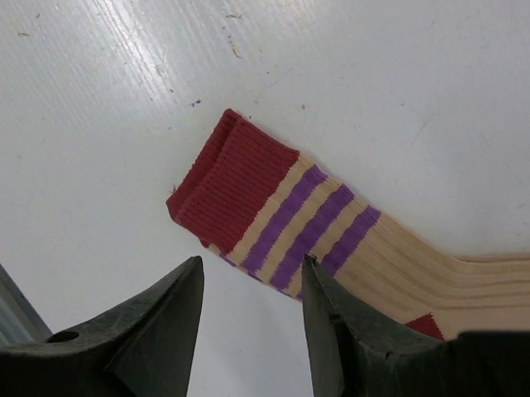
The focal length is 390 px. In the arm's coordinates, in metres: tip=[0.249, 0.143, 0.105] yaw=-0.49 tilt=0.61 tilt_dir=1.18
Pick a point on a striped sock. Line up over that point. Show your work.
Striped sock: at (260, 205)
Going straight down, the gripper lands at: (268, 210)
Offset right in the picture ≈ -0.005 m
Offset up in the picture ≈ 0.003 m
Picture right, in the arm's axes = (cos(yaw), sin(yaw)) = (cos(-0.49), sin(-0.49)) = (0.882, -0.471)
Picture up, in the arm's axes = (-sin(yaw), cos(yaw)) = (0.471, 0.882)
Move = offset right × picture right + offset up × picture up = -0.005 × (0.882, -0.471) + 0.003 × (0.471, 0.882) = (-0.003, 0.005) m
Goal = tip + move = (0.249, 0.143) + (-0.003, 0.005) = (0.246, 0.148) m
Length of the move = √((-0.003)² + 0.005²) = 0.006 m
Lined up already (within 0.02 m)? 0.006 < 0.02, so yes
